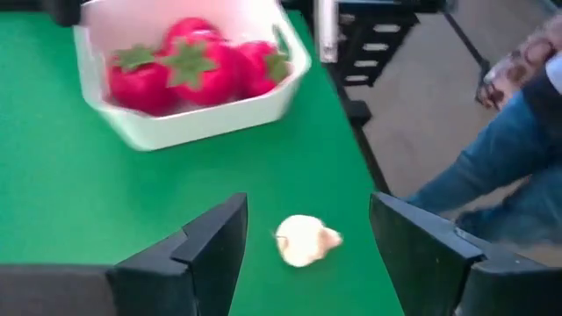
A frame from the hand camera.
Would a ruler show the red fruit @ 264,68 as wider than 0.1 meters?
No
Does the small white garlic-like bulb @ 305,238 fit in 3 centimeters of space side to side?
No
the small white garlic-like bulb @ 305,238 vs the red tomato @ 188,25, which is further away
It's the red tomato.
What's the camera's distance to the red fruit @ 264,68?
About 11.1 inches.
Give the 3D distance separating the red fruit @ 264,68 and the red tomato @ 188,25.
Looks like 4.0 inches.
